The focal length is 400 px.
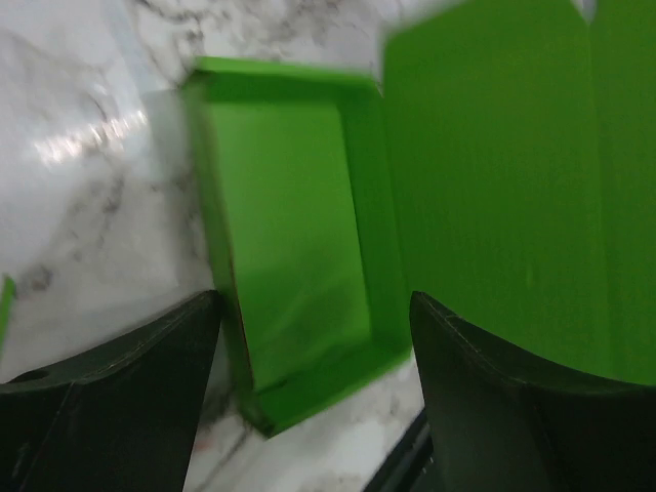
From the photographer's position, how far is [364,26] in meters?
0.216

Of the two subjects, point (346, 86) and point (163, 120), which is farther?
point (346, 86)

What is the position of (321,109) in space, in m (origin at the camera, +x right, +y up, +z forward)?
(-0.004, 0.066, 0.187)

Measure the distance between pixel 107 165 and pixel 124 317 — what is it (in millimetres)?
50

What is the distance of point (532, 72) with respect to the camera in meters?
0.138

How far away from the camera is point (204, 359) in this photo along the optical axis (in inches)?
5.12

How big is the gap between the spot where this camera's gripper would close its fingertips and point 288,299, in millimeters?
29

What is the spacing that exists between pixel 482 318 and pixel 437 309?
54 mm

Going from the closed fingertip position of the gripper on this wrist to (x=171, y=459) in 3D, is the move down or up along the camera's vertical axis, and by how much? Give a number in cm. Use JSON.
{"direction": "down", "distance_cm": 3.6}

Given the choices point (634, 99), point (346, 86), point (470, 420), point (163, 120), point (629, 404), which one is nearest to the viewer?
point (629, 404)

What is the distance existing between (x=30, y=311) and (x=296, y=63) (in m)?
0.143

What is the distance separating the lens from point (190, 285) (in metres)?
0.148

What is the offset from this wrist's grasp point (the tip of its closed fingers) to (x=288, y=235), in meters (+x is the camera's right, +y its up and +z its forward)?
(-0.012, 0.026, 0.026)

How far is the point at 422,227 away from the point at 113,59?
133 mm

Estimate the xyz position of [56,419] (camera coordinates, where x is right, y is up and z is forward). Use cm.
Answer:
(-4.2, -2.6, 6.1)

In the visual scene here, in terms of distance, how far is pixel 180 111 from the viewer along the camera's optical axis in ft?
0.478

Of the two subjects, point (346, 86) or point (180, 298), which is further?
point (346, 86)

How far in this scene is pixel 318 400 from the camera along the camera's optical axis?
16.1 cm

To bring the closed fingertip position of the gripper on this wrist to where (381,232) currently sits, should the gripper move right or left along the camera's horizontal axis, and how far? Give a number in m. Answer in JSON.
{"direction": "right", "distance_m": 0.031}

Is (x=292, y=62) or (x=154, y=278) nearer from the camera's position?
(x=154, y=278)

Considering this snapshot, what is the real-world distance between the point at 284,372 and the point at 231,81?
118mm

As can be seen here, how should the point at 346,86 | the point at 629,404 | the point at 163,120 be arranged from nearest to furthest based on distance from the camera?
1. the point at 629,404
2. the point at 163,120
3. the point at 346,86

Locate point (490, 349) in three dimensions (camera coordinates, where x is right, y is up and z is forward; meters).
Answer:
(0.036, -0.022, 0.090)

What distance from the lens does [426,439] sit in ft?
0.838

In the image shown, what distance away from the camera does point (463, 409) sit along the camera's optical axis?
0.298ft

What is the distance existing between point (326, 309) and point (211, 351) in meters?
0.065

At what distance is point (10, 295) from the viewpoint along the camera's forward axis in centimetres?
11.2
